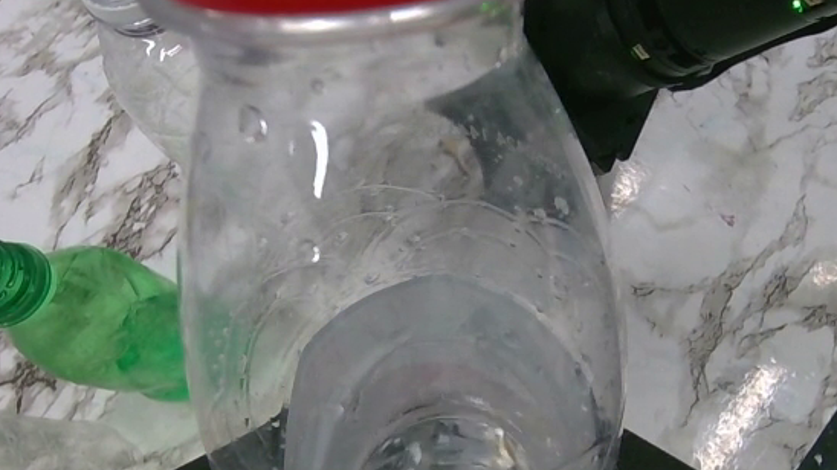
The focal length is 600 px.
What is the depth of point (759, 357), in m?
0.336
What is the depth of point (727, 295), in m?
0.346
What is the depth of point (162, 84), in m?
0.208
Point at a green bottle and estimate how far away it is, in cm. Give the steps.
Pixel: (84, 310)
Endpoints: (79, 383), (90, 247)
Size in the image = sqrt((90 - 79)**2 + (383 - 247)**2) = 136 px
True size ~ 5.8 cm
Depth = focal length * true size / size in the image = 600 * 5.8 / 136 = 25.6 cm
